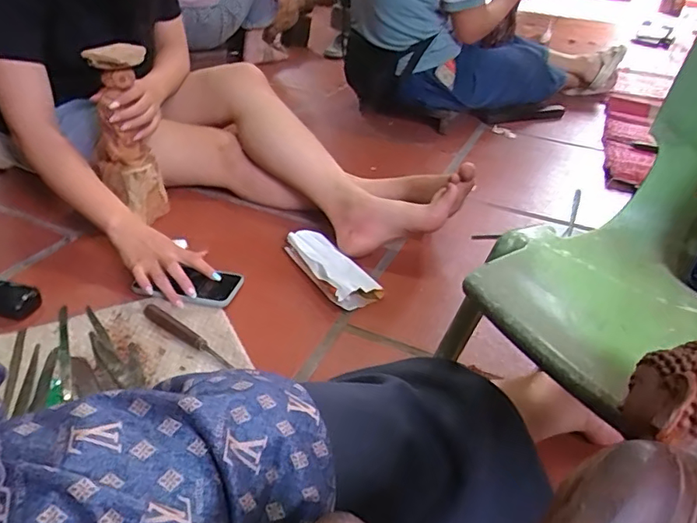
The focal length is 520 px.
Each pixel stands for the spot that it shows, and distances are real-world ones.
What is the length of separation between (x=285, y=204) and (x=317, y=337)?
345mm

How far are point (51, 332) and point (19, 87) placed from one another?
382mm

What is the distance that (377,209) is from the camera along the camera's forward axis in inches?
35.05

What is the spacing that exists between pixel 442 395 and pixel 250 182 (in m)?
0.650

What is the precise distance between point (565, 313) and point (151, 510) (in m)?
0.314

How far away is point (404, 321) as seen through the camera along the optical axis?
77.8 centimetres

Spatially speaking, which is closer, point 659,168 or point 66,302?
point 659,168

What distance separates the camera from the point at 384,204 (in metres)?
0.883

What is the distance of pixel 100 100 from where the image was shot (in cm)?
83.4

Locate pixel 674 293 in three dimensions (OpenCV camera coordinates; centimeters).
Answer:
(29.0, 2.9, 45.8)

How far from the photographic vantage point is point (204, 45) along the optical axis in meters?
1.656

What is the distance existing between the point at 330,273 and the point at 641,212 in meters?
0.453

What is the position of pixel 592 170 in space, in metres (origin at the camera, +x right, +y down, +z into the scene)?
(0.596, -0.223, 1.261)

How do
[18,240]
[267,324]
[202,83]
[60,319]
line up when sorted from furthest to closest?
[202,83]
[18,240]
[267,324]
[60,319]

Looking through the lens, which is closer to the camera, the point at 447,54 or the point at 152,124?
the point at 152,124

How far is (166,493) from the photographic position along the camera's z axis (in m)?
0.309

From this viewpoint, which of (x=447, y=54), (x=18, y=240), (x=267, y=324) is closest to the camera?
(x=267, y=324)

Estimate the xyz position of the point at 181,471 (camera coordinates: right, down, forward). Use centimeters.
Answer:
(-10.3, 13.0, 31.9)

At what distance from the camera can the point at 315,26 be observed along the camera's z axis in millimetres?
2382

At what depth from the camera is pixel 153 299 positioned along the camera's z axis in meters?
0.767

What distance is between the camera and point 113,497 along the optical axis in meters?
0.286

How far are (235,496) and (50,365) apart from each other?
462 millimetres
